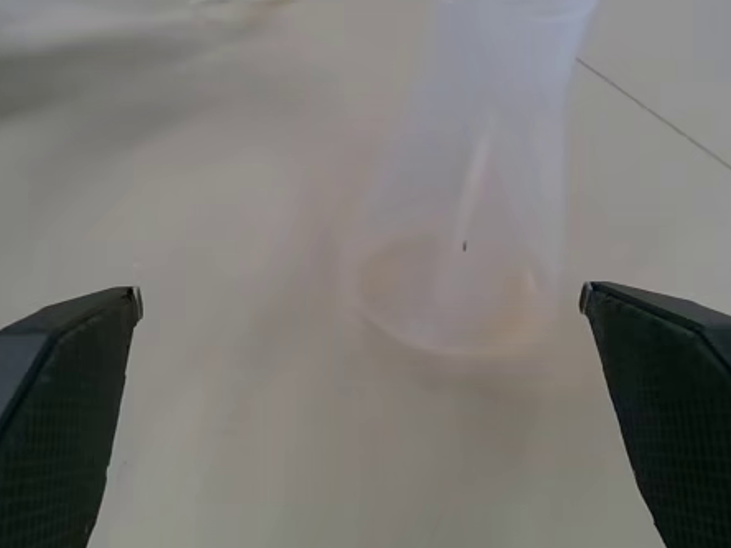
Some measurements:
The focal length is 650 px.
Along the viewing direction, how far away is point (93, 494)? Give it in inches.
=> ~3.1in
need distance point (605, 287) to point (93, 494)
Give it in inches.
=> ~3.1in
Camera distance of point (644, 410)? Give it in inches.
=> ~3.4in
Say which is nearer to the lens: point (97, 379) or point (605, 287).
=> Point (97, 379)
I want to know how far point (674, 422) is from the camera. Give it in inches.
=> ~3.1in
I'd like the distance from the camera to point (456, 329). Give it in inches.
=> ~10.2in
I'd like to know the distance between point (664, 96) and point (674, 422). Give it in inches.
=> ~16.1in
